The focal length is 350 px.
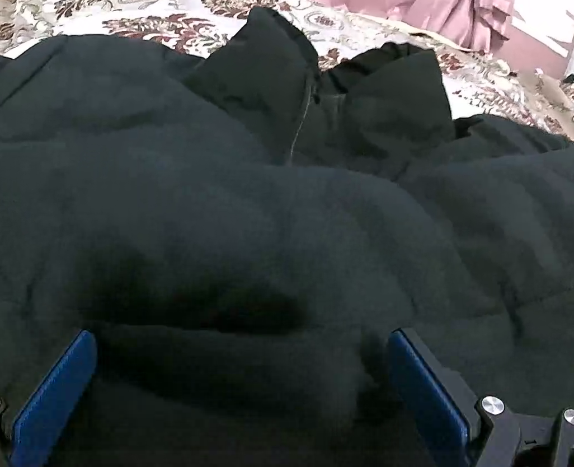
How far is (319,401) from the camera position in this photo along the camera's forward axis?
4.30 inches

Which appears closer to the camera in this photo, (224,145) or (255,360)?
(255,360)

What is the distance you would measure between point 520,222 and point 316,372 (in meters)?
0.160

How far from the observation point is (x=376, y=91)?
25.5 centimetres

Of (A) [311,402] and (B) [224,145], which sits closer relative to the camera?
(A) [311,402]

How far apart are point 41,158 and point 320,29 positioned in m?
0.636

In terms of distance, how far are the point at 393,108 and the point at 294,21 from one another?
481mm

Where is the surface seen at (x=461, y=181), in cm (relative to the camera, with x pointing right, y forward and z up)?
(11.8, 20.5, 3.4)

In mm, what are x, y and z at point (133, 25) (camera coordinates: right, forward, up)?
(-181, 332, 260)

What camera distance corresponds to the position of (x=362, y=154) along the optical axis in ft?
0.801

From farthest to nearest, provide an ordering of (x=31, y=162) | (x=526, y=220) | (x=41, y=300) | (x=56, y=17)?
(x=56, y=17) → (x=526, y=220) → (x=31, y=162) → (x=41, y=300)

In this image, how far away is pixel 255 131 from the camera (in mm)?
215

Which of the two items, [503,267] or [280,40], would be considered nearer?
[503,267]

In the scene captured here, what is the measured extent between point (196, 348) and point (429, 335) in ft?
0.315

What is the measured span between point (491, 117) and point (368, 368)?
0.866ft

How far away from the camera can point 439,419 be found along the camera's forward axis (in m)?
0.075

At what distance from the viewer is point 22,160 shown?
0.124 metres

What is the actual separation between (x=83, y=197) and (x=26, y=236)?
30mm

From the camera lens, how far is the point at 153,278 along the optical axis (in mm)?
112

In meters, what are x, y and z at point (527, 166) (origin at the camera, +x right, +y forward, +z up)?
(0.186, 0.208, 0.049)

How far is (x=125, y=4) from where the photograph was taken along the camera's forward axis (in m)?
0.593

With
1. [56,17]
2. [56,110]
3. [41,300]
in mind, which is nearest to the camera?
[41,300]

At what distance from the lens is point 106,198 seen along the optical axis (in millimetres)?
122
